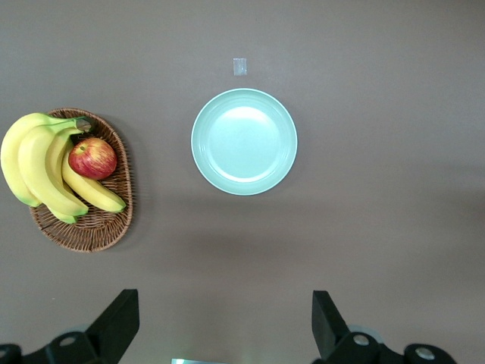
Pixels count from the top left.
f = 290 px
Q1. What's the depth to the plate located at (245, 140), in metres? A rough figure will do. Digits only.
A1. 0.57

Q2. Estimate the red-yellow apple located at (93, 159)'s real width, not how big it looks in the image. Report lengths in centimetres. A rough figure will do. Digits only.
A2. 7

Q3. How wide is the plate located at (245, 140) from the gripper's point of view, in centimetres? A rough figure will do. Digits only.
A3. 20

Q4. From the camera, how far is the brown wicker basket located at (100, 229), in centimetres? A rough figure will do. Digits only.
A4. 60

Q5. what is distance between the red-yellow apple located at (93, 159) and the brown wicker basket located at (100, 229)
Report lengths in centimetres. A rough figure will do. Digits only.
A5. 17

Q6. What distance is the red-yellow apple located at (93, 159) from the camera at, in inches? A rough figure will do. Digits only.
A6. 20

